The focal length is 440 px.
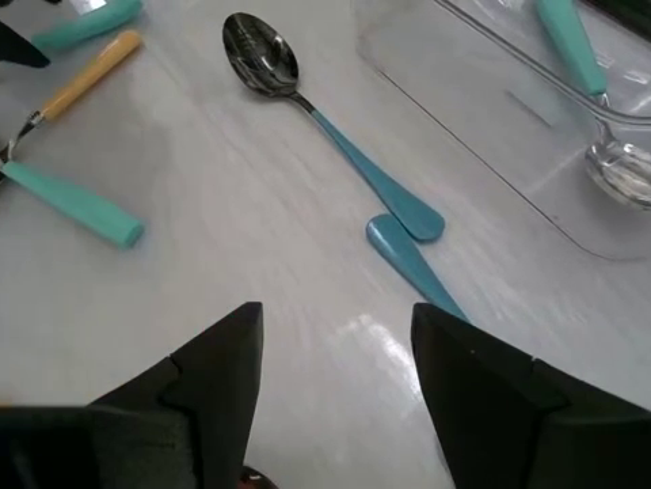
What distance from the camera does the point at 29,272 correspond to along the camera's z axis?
255 millimetres

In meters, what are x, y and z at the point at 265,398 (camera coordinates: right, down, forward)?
(-0.030, 0.077, 0.217)

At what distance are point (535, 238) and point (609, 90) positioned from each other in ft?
0.388

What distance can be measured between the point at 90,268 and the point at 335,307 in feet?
0.487

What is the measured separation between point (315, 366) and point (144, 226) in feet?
0.443

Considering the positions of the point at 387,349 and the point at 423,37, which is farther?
the point at 423,37

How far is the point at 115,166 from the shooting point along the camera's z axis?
285 mm

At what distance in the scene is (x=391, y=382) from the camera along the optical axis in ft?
0.712

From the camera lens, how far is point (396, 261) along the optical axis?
0.792 feet

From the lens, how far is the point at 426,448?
0.203 metres

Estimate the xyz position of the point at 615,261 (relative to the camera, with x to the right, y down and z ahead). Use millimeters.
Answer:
(149, 9, 236)

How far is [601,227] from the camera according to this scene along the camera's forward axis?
24.4 cm

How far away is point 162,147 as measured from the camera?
0.289 m

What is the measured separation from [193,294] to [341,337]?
86 millimetres

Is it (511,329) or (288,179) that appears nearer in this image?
(511,329)

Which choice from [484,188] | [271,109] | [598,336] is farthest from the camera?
[271,109]

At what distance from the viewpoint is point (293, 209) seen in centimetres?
26.2
